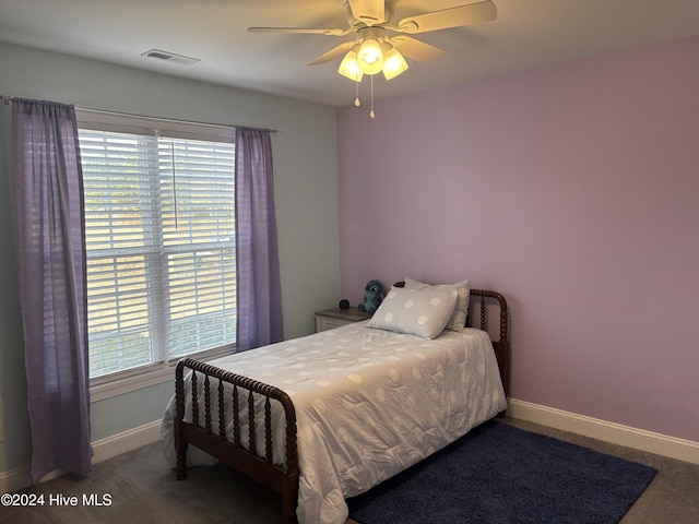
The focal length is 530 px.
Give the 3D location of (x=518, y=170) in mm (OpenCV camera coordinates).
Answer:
(1134, -613, 3582)

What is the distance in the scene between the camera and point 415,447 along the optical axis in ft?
9.53

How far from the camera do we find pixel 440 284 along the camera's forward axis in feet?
13.3

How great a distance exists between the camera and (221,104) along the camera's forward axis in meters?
3.76

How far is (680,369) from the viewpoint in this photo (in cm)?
303

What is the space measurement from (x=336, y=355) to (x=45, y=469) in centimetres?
170

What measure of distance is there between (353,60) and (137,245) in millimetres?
1856

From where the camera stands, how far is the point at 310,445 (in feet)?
7.79

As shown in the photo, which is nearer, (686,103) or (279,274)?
(686,103)

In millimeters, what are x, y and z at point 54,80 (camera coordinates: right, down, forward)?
(-1635, -1007, 2951)

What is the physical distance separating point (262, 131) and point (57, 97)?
4.57ft

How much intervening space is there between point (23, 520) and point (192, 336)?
55.9 inches

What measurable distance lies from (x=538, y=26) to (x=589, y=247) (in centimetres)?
138

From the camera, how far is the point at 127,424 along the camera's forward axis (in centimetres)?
337

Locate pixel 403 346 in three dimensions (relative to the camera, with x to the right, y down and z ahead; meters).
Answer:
(0.33, 0.52, 3.26)

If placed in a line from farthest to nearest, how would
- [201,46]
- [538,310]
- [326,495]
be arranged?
[538,310] → [201,46] → [326,495]

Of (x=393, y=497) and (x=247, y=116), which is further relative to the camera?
(x=247, y=116)

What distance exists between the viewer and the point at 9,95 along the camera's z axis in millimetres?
2791

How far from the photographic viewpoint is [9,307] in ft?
9.31

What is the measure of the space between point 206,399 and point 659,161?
281 centimetres

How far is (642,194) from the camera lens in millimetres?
3078

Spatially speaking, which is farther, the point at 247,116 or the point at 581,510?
the point at 247,116

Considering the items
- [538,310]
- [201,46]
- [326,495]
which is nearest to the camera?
[326,495]
